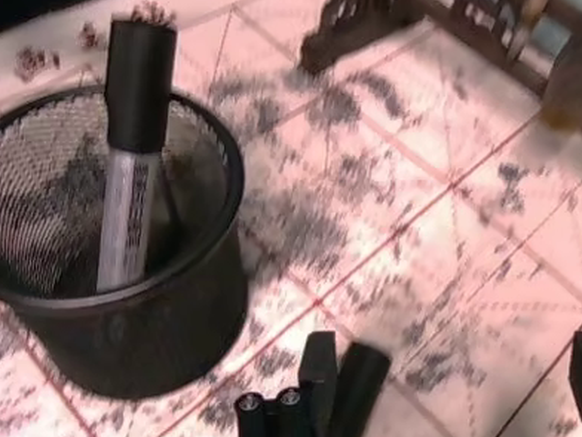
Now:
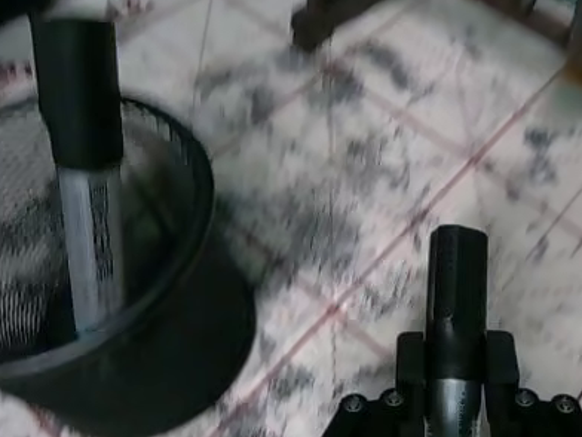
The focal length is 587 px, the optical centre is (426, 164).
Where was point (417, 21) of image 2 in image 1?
[414, 58]
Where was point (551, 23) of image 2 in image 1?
[531, 73]
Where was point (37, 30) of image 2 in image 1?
[119, 31]
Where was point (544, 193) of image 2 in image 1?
[511, 221]
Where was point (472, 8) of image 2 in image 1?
[463, 52]
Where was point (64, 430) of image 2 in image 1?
[67, 385]
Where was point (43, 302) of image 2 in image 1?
[57, 269]
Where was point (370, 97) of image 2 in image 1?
[365, 120]
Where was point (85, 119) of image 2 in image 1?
[141, 109]
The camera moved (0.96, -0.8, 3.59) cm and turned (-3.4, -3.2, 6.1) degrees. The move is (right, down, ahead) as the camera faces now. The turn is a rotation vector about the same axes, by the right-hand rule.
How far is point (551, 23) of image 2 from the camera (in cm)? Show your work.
In image 1: (531, 73)
Lens distortion: small
With the camera's turn undone = (531, 73) rotated by (3.4, 3.2, -6.1) degrees = (554, 23)
Parallax in x = 554 − 551 = 3 px, too small to triangulate
Estimated depth ≈ 26.5 cm
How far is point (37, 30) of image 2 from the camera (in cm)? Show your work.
In image 1: (119, 31)
Lens distortion: small
With the camera's turn undone = (119, 31) rotated by (3.4, 3.2, -6.1) degrees = (142, 30)
Parallax in x = 142 − 37 = 105 px
Pixels from centre = 142 − 426 = -284 px
Depth = (focal length × move right − pixels from centre × move ahead) ÷ parallax = (587 × 0.96 − (-284) × 3.59) ÷ 105 = (563.52 − (-1019.56)) ÷ 105 = 1583.08 ÷ 105 = 15.1 cm
